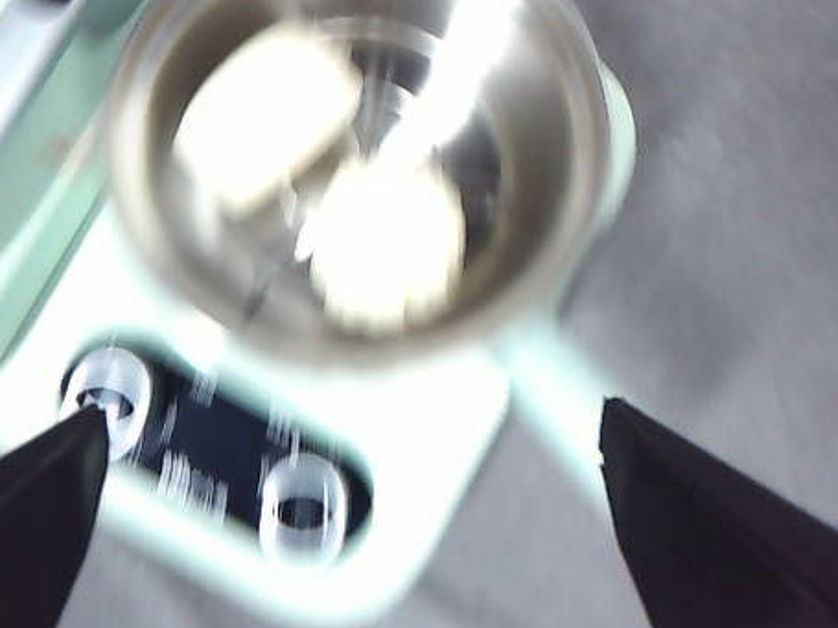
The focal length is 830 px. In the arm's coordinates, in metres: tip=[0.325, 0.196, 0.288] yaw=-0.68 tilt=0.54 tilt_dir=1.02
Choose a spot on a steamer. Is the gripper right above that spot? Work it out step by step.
Steamer: pixel (551, 113)
Where the gripper would land: (391, 389)
Error right in the picture ≈ 0.050 m
Error up in the picture ≈ 0.087 m
Picture right, in the arm's axes = (cos(yaw), sin(yaw)) = (cos(-0.68), sin(-0.68)) = (0.778, -0.629)
Picture up, in the arm's axes = (-sin(yaw), cos(yaw)) = (0.629, 0.778)
Move = error right × picture right + error up × picture up = 0.050 × (0.778, -0.629) + 0.087 × (0.629, 0.778) = (0.094, 0.036) m
Goal = tip + move = (0.325, 0.196) + (0.094, 0.036) = (0.419, 0.232) m
Distance to move = √(0.094² + 0.036²) = 0.101 m
Lined up (within 0.02 m)? 0.101 ≥ 0.02, so no
